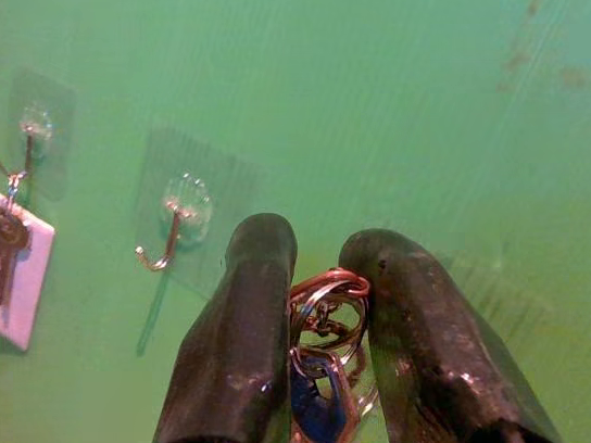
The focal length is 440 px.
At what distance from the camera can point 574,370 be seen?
0.380ft

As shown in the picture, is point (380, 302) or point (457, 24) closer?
point (380, 302)

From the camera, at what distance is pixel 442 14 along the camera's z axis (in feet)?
0.375

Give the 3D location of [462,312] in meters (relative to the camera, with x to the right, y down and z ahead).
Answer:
(0.025, 0.014, 0.068)

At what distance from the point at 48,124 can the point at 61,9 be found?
5.2cm

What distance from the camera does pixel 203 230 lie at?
0.168m

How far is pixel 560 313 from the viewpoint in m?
0.115

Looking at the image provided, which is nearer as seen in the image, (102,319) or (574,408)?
(574,408)

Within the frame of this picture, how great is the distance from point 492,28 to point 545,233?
0.176 ft

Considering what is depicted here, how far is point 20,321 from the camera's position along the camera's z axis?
242 millimetres

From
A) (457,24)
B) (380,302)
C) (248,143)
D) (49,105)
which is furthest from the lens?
(49,105)

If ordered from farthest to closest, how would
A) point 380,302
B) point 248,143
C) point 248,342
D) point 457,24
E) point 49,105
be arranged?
point 49,105, point 248,143, point 457,24, point 380,302, point 248,342

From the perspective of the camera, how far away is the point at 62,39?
192mm

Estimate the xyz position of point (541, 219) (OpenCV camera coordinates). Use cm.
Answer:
(6.2, 0.0, 11.2)

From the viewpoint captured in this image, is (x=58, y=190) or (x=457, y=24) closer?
(x=457, y=24)

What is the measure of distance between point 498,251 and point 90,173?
168mm

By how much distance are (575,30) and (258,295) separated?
0.096 m

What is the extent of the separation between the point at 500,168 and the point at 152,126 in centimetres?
12.6

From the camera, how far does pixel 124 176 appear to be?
0.183 metres

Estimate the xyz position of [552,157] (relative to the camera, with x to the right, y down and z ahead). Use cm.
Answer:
(6.3, -1.6, 10.8)

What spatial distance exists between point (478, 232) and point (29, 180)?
0.212 m

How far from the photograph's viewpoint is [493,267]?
0.120 metres

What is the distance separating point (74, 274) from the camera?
212 mm
